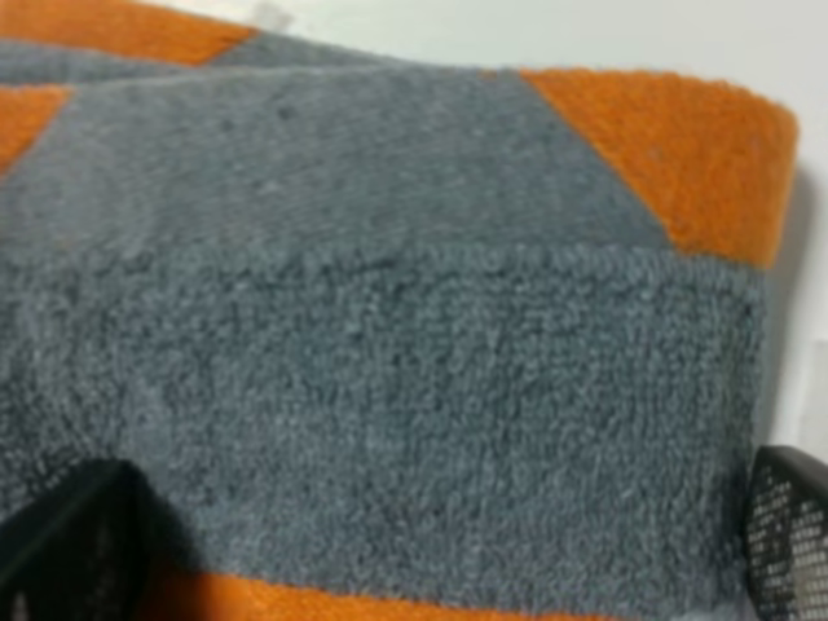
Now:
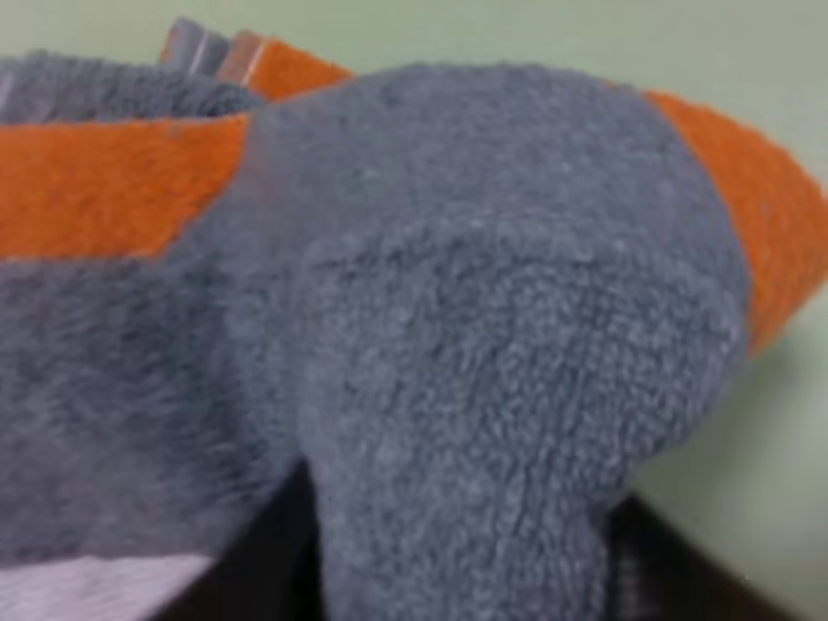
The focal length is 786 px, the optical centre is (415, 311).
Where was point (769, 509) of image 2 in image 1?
out of view
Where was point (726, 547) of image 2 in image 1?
out of view
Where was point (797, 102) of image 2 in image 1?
out of view
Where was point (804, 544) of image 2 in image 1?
out of view
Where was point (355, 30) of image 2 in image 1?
out of view
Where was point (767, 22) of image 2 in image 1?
out of view
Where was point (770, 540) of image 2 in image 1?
out of view
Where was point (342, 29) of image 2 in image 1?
out of view
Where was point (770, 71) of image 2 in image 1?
out of view
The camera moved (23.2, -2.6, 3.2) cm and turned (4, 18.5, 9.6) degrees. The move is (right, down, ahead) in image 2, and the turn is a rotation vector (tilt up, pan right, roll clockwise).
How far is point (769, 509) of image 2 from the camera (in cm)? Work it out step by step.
In image 1: out of view, so can't triangulate
Estimated depth ≈ 16.8 cm
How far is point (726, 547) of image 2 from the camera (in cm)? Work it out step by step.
In image 1: out of view, so can't triangulate
Estimated depth ≈ 16.6 cm
